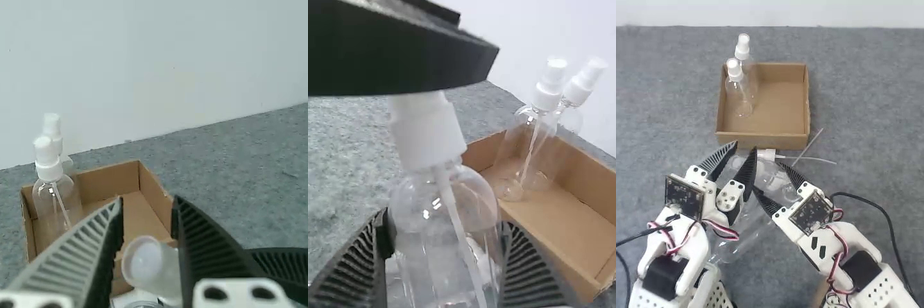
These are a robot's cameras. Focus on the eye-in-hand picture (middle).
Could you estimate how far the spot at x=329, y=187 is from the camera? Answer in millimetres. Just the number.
282
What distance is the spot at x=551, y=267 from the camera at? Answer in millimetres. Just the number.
93
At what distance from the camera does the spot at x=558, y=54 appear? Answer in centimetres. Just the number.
48.7
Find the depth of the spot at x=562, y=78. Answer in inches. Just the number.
10.2
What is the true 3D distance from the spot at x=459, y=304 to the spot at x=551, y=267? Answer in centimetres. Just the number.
4.1
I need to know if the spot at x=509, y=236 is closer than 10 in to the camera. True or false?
true
